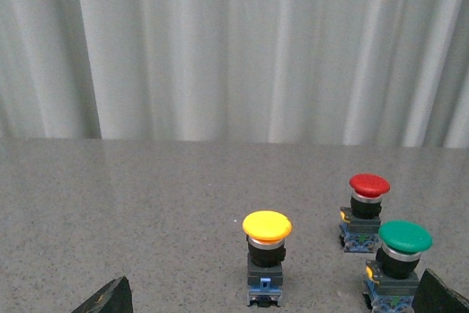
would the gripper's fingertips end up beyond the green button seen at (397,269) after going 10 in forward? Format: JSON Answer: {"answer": true}
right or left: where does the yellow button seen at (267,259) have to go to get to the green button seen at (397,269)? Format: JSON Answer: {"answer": "right"}
